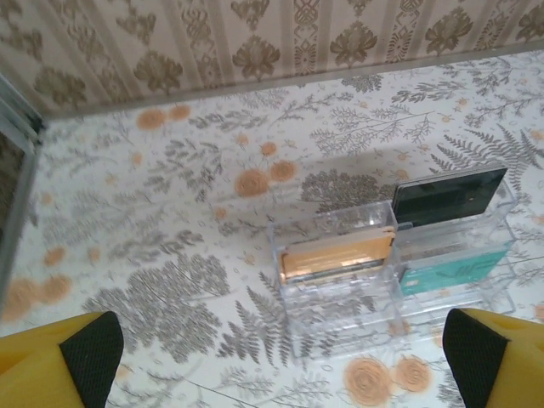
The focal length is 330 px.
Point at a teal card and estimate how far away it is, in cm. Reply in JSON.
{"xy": [471, 269], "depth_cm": 28.2}
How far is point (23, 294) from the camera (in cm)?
34.9
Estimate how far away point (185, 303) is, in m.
0.334
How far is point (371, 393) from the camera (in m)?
0.288
